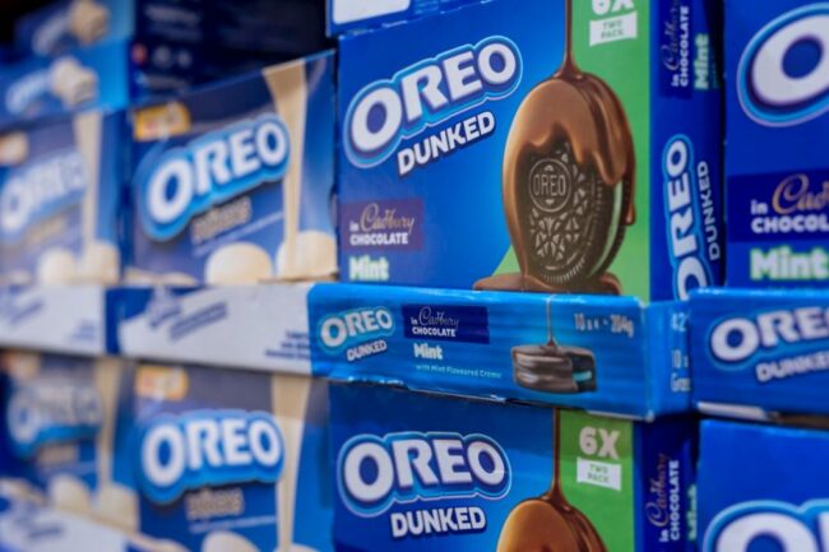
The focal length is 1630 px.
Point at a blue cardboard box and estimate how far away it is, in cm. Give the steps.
Location: (505, 346)
Edges: (311, 328), (686, 363)
Apparent size = √((686 - 311)² + (363 - 328)²) = 377 px
Physical size ≈ 18.0 cm
Depth = focal length × physical size / apparent size = 1630 × 18.0 / 377 = 77.8 cm
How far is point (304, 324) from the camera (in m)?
0.895
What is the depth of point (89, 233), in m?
1.105
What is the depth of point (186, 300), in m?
0.994
